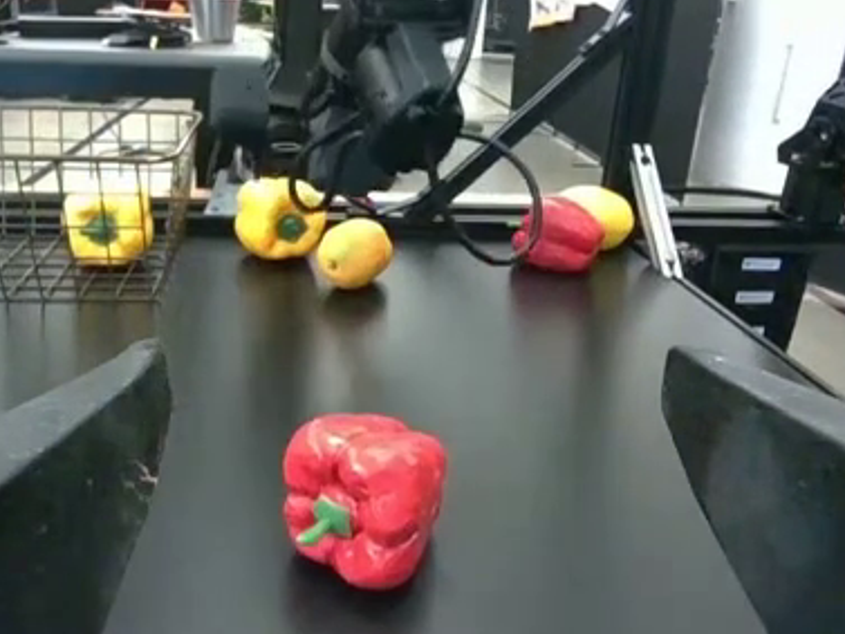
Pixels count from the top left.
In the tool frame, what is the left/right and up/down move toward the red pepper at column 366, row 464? 6 millimetres to the left, 134 millimetres down.
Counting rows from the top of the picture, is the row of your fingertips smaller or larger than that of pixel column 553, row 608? Smaller.
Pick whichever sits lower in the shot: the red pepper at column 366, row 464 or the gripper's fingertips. The red pepper at column 366, row 464.
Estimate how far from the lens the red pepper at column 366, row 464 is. 305 millimetres.
